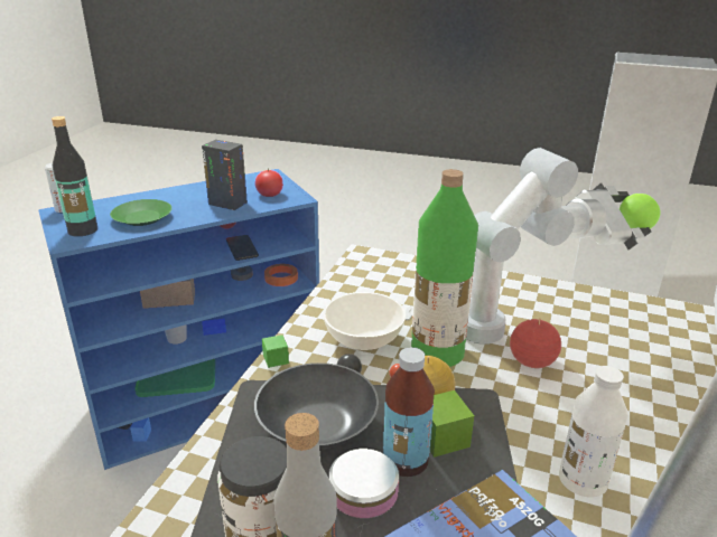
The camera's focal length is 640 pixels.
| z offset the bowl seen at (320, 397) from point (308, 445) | 37.7 cm |
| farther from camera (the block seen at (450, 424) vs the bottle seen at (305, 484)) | the block |
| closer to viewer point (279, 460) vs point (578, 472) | point (279, 460) |
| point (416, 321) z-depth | 100.8 cm |
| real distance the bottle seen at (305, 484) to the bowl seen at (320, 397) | 35.8 cm |
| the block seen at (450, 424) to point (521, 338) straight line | 22.7 cm |
